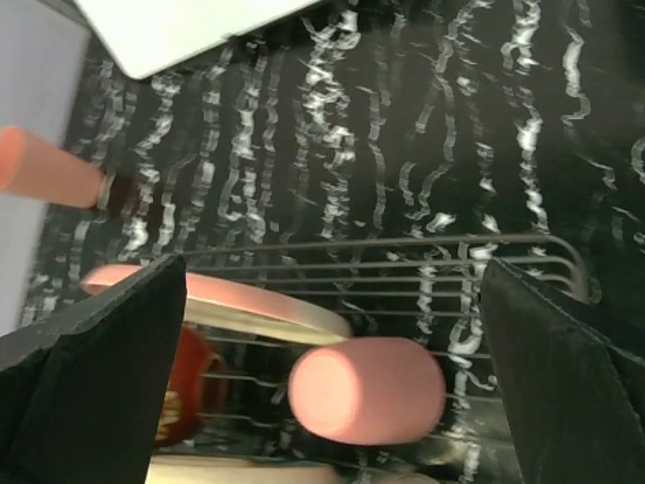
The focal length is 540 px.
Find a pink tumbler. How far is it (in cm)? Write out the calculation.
Location: (369, 390)
Opposite edges: (366, 338), (366, 445)
Size in pixels = 445 - 338 = 107 px
Physical size ≈ 6.6 cm
Depth = focal length · physical size / size in pixels = 540 · 6.6 / 107 = 33.3 cm
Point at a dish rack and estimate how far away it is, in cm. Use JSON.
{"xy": [396, 287], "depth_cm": 46.9}
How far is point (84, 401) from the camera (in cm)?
9.2
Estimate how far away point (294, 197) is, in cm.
55.8
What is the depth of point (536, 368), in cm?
10.6
